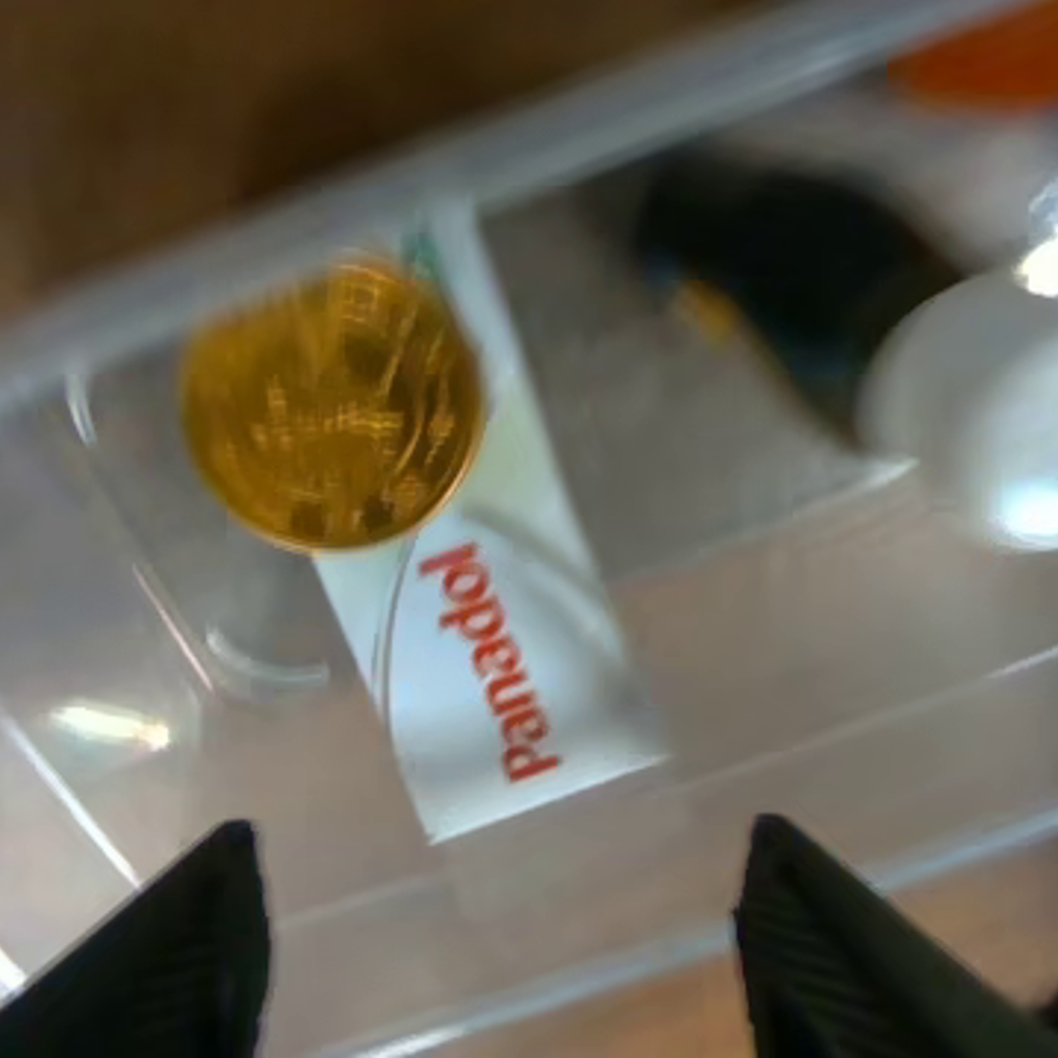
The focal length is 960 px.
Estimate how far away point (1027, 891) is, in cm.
32.3
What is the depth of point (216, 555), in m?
0.223
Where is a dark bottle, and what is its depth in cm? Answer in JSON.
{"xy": [782, 243], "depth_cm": 13.6}
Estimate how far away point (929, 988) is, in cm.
6.3
